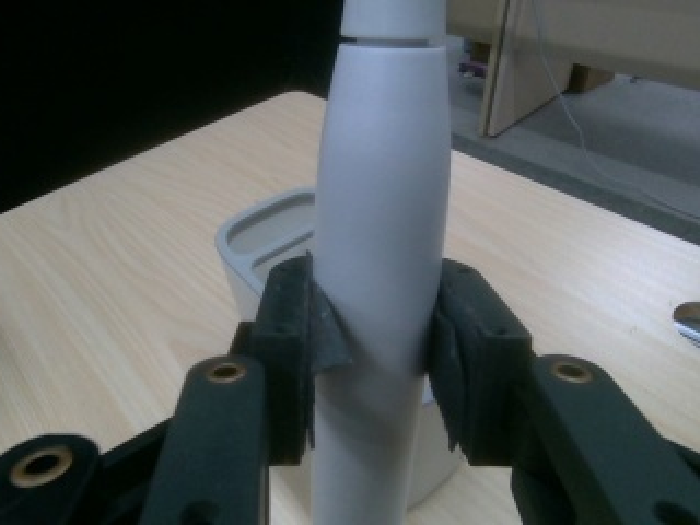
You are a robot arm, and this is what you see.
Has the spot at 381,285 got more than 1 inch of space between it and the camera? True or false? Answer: true
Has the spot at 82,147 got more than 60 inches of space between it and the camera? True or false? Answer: false
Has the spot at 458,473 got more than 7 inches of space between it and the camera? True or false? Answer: true
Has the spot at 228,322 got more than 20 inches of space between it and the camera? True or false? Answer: false
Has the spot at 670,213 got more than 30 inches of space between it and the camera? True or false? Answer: true
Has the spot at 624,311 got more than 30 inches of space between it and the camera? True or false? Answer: false
